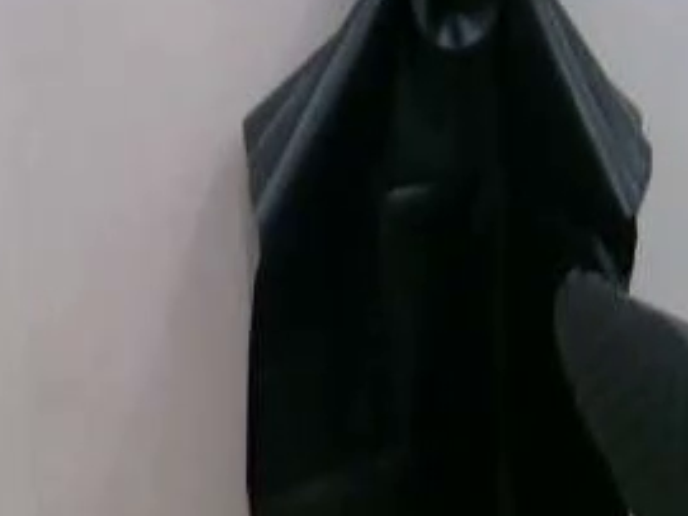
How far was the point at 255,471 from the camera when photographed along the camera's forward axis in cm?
49.6

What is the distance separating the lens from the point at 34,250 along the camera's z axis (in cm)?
48.5

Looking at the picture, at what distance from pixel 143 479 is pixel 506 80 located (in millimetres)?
289

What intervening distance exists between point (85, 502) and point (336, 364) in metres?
0.18

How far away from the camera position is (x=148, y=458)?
0.52 meters

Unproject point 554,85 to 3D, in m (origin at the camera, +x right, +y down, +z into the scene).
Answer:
(0.114, -0.072, 0.501)

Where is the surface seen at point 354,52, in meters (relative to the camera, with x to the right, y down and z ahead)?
(0.004, -0.088, 0.485)

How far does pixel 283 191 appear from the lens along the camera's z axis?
47.3 cm

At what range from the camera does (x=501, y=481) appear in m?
0.60

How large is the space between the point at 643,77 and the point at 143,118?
311mm

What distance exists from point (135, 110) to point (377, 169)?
14.7cm

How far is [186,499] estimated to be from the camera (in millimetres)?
532

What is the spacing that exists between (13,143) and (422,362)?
28.2 cm

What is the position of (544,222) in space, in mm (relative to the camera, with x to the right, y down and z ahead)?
(113, -15, 521)

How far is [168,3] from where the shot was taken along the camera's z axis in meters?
0.49

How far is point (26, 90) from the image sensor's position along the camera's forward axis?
47.3 centimetres

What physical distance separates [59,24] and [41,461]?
8.17 inches

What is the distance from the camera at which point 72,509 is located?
0.51 metres
